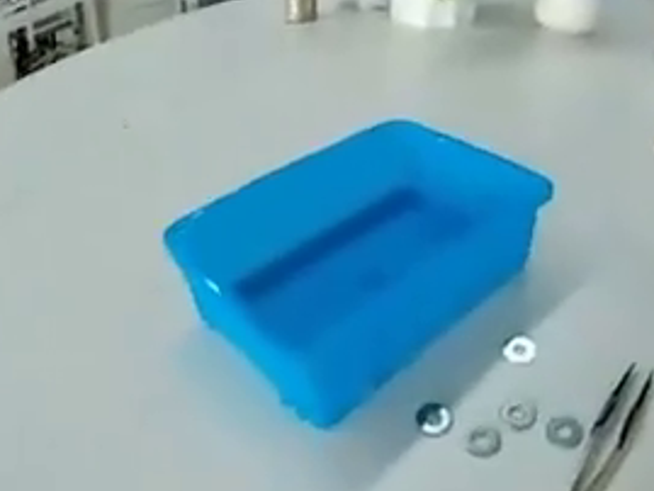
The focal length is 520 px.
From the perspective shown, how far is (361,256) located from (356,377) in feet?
0.332

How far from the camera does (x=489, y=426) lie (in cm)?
20.1

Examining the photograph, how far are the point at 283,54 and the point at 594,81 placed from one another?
39.4cm

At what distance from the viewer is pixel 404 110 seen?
0.464m

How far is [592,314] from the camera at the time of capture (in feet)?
0.790

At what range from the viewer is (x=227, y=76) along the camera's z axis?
0.605 meters

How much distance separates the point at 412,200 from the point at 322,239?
2.64 inches

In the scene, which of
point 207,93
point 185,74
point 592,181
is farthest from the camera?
point 185,74

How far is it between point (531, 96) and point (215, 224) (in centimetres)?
36.4

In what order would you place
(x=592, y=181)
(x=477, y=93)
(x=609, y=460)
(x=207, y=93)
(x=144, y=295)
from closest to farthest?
(x=609, y=460) < (x=144, y=295) < (x=592, y=181) < (x=477, y=93) < (x=207, y=93)

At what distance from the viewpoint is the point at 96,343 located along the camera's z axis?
10.93 inches

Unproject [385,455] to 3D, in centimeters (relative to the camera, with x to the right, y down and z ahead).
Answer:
(2.0, 8.6, 20.0)

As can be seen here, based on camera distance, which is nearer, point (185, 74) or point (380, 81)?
point (380, 81)

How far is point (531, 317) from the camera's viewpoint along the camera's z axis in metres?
0.247

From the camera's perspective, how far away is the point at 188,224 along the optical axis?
0.254 metres

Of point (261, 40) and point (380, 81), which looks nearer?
point (380, 81)

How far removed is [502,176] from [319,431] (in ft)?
0.543

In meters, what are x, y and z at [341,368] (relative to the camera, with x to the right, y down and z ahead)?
(0.005, 0.047, 0.196)

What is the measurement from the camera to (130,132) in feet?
1.684

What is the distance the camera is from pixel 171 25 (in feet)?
3.084

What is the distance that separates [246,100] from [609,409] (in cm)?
45.5

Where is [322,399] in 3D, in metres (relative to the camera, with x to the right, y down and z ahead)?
(-0.004, 0.060, 0.198)

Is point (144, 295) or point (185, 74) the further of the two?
point (185, 74)
